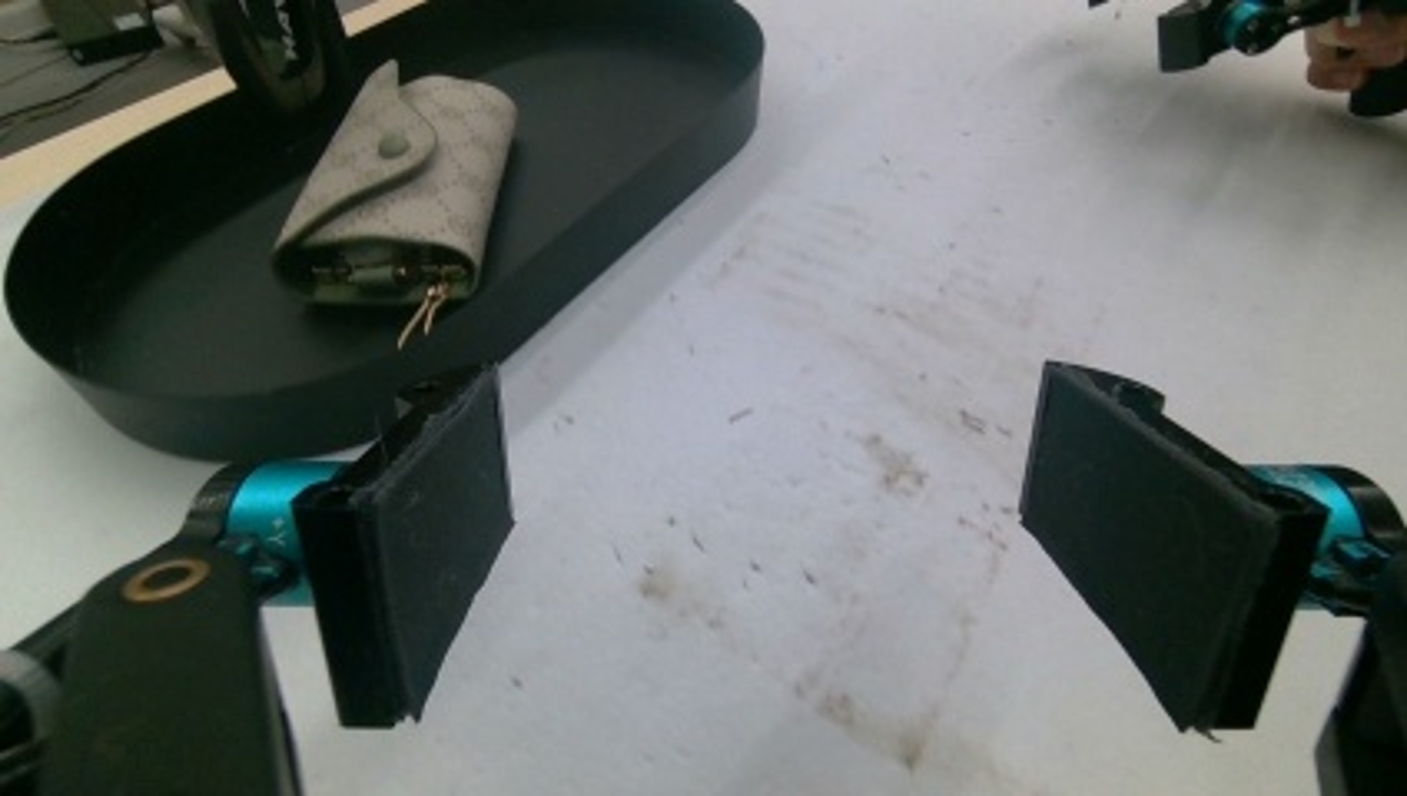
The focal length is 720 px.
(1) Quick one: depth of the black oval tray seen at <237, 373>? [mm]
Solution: 220 millimetres.
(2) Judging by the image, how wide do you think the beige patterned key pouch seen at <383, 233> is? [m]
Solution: 0.058 metres.
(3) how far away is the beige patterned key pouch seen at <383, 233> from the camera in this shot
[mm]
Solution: 222 millimetres.
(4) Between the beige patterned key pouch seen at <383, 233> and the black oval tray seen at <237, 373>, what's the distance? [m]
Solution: 0.062 metres.
